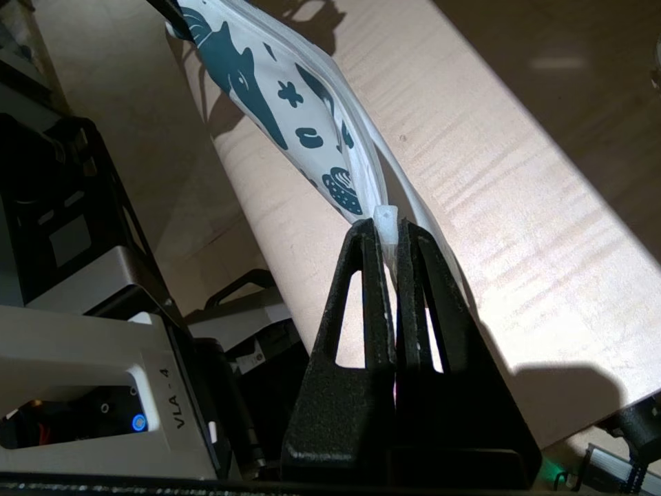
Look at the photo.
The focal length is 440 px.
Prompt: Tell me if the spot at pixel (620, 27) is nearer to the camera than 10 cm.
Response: no

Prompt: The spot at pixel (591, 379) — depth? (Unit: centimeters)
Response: ~22.6 cm

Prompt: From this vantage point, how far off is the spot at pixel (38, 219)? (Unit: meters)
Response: ~0.576 m

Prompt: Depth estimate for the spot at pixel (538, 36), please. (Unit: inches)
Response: ~11.4 in

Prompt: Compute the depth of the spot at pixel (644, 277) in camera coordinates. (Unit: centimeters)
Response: ~22.9 cm

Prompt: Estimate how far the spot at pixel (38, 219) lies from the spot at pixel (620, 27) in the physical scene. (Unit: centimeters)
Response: ~63.9 cm

